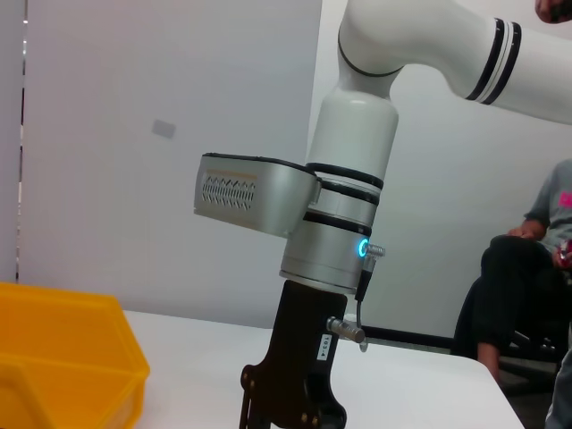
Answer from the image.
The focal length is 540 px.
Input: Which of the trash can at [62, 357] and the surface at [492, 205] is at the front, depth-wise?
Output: trash can at [62, 357]
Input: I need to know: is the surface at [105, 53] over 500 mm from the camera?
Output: Yes
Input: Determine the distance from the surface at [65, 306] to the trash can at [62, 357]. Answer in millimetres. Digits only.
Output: 44
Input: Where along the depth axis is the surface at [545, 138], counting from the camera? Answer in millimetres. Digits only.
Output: 2632
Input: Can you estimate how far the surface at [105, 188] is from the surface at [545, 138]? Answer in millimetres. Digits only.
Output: 2416
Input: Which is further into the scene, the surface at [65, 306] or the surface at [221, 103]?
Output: surface at [221, 103]
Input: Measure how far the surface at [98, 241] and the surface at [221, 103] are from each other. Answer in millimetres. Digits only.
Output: 271
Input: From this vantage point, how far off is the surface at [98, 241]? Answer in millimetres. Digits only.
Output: 800
